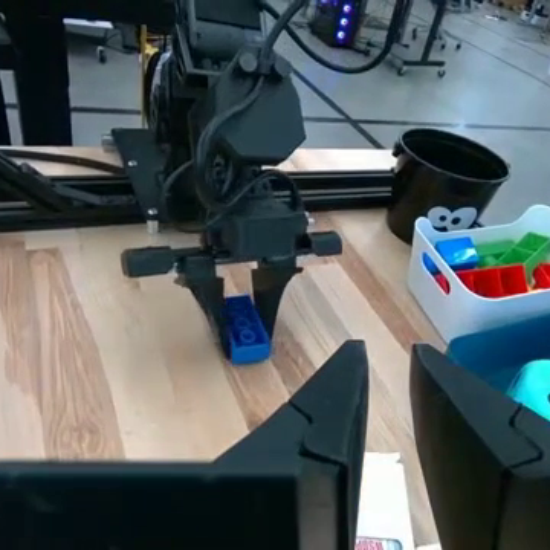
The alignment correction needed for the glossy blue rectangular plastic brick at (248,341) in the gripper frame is 4 inches to the left and 6 inches down.
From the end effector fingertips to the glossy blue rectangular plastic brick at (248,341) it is 13 inches.
